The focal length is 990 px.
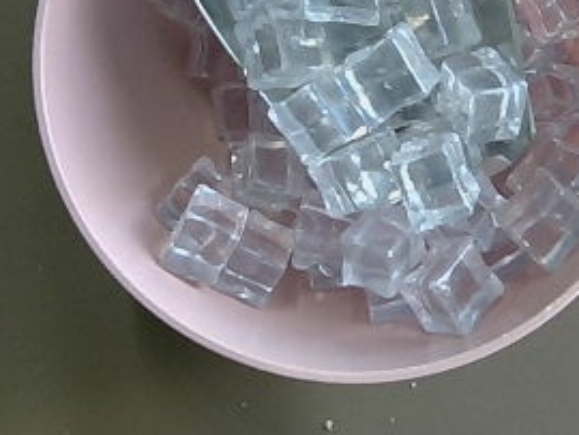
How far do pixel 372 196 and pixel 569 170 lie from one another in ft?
0.22

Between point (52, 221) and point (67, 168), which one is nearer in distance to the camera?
point (67, 168)

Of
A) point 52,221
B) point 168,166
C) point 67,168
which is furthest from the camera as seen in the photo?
point 52,221

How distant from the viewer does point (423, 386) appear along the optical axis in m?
0.40

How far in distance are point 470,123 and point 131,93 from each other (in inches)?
4.95

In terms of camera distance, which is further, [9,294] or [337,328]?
[9,294]

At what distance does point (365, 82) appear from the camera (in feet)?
1.02

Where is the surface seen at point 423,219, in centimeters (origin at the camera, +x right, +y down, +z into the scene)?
(4.2, 0.1, 31.0)

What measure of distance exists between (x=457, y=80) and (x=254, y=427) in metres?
0.18

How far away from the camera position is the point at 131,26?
358 millimetres

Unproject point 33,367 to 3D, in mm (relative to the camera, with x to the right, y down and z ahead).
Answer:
(-103, 61, 417)

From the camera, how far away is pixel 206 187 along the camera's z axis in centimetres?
34.2

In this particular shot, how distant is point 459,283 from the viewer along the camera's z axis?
0.32 meters

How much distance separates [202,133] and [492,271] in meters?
0.13

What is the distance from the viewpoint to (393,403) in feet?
1.31

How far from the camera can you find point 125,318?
41.2cm

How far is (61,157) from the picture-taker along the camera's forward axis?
0.32m
